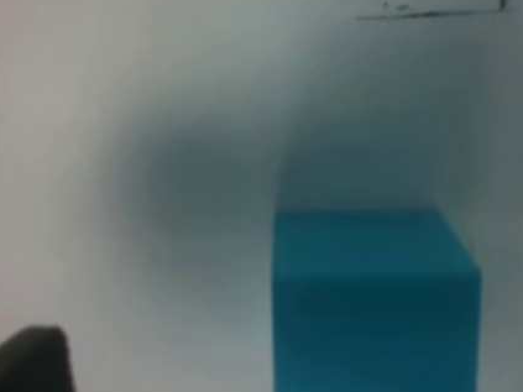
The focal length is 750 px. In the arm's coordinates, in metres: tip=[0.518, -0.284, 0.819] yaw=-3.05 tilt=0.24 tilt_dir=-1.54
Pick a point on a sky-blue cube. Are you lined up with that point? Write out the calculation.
Sky-blue cube: pixel (374, 311)
Spot straight below the gripper: (341, 310)
Error right in the image ≈ 0.006 m
Error up in the image ≈ -0.001 m
Image right, in the arm's axes = (cos(yaw), sin(yaw)) = (cos(-3.05), sin(-3.05)) = (-0.996, -0.091)
Image up, in the arm's axes = (-sin(yaw), cos(yaw)) = (0.091, -0.996)
Move = error right × image right + error up × image up = 0.006 × (-0.996, -0.091) + (-0.001) × (0.091, -0.996) = (-0.006, 0.000) m
New position = tip + move = (0.518, -0.284) + (-0.006, 0.000) = (0.512, -0.284) m
Length of the move = √((-0.006)² + 0.000²) = 0.006 m
Lined up (within 0.02 m)? 0.006 < 0.02, so yes
